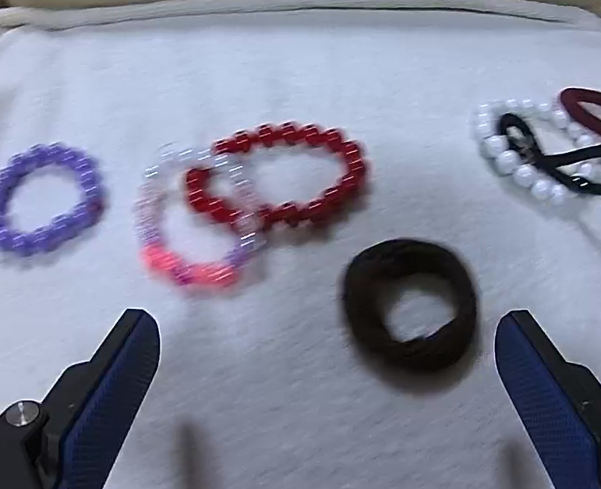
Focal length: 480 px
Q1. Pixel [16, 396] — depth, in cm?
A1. 13.5

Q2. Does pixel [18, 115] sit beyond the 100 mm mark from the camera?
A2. Yep

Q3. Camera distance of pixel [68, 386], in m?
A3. 0.087

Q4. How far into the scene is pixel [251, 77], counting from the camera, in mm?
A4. 223

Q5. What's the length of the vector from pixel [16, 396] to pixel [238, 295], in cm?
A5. 8.6

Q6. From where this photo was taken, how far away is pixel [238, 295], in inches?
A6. 6.2

